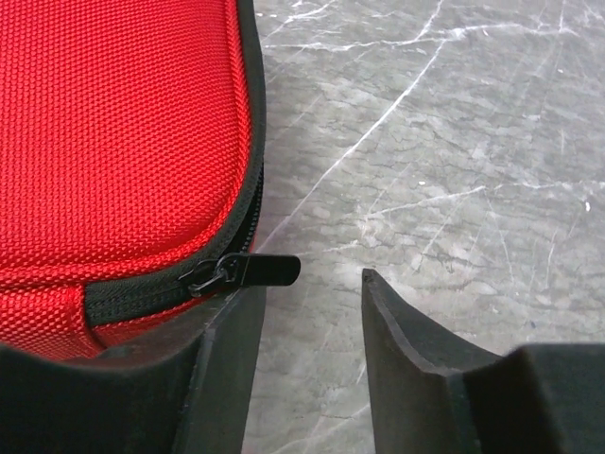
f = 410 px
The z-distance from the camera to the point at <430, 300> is 22.1 centimeters.
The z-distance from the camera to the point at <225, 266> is 11.2 centimeters.
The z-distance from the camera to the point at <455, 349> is 7.6 centimeters.
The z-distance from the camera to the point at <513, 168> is 28.5 centimeters.
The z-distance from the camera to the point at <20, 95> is 11.5 centimeters.
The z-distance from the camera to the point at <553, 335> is 22.5 centimeters.
